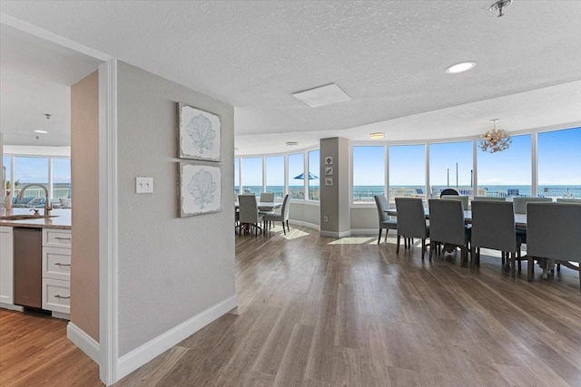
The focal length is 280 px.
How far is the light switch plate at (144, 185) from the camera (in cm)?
191.8
